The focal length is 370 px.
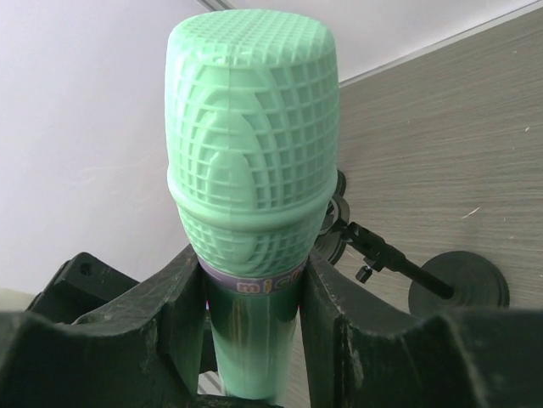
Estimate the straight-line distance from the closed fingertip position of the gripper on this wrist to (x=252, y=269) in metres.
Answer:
0.04

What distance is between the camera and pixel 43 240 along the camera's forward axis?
64.9 cm

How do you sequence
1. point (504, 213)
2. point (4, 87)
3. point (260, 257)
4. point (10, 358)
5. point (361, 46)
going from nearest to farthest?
point (10, 358), point (260, 257), point (504, 213), point (4, 87), point (361, 46)

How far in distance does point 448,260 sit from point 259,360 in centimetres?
37.7

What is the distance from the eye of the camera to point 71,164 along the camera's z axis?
2.205 feet

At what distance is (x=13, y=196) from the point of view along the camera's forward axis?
0.62 m

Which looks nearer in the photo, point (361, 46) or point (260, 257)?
point (260, 257)

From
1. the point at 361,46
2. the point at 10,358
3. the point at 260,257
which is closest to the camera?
the point at 10,358

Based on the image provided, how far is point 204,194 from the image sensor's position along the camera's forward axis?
8.8cm

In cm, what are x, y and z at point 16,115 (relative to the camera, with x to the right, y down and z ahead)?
(-44.7, -15.5, 62.6)

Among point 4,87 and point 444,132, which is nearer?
point 444,132

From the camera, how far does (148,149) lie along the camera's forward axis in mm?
745

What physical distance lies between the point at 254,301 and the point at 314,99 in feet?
0.21

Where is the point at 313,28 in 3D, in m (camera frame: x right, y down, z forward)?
(0.010, -0.040, 0.085)

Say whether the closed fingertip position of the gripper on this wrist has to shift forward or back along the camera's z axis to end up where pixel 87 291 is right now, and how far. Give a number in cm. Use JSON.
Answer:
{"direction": "forward", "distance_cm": 3.6}

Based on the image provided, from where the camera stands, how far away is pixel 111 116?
0.71 m

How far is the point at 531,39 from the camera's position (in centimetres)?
52.2

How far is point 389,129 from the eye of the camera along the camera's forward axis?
0.67m

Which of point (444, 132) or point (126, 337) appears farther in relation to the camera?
point (444, 132)

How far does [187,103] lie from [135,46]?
760mm

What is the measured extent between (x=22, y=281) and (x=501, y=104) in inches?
32.05

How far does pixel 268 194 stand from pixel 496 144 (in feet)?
1.64

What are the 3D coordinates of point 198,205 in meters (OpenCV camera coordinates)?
(-0.018, 0.000, 0.091)

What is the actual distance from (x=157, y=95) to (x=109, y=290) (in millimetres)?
641

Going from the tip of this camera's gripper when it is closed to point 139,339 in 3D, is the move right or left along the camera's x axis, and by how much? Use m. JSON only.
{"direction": "left", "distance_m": 0.018}

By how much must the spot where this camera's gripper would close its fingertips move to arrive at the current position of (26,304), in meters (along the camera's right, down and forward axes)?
(-0.128, 0.036, 0.048)

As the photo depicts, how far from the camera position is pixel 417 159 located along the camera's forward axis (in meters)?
0.58
